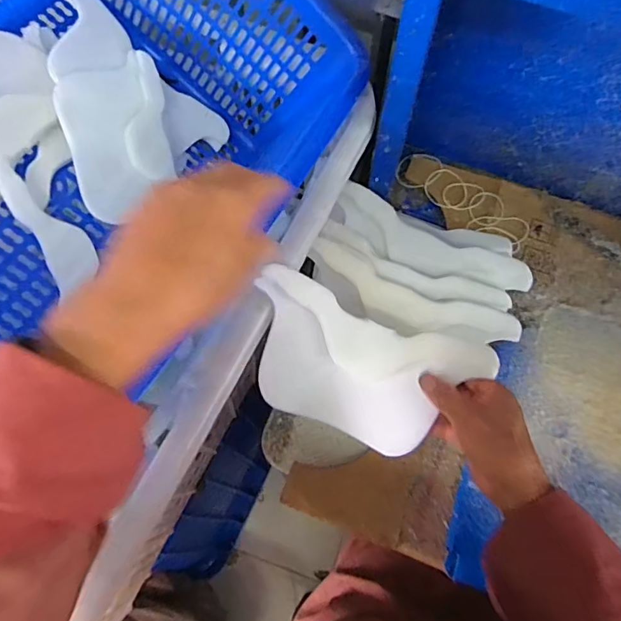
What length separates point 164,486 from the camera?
0.433 meters

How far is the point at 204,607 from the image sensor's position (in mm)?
898

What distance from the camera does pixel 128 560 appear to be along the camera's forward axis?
1.392ft

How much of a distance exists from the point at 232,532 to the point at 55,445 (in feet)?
2.972

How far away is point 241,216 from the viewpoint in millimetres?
290

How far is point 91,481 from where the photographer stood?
24.9 cm

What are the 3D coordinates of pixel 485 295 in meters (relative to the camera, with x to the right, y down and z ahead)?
(0.192, -0.016, 0.544)

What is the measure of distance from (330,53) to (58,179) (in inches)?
13.93

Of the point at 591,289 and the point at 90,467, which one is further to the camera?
the point at 591,289

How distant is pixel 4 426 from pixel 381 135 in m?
0.477

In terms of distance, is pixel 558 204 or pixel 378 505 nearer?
pixel 378 505

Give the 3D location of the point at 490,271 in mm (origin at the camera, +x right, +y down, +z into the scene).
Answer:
(203, -45, 559)

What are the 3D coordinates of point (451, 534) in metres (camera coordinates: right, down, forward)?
(0.145, 0.230, 0.507)

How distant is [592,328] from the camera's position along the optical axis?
592mm

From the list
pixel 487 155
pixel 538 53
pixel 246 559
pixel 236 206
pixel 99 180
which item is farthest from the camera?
pixel 246 559

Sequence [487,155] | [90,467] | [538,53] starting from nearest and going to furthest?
[90,467] → [538,53] → [487,155]

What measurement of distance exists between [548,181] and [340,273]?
1.086 ft

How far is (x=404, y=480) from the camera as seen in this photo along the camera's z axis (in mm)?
525

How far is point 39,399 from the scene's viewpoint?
0.730 ft

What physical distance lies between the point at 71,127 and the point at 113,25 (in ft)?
0.532

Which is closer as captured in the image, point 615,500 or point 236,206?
point 236,206

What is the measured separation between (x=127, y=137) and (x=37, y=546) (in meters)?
0.506

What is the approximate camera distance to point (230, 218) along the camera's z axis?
283 millimetres
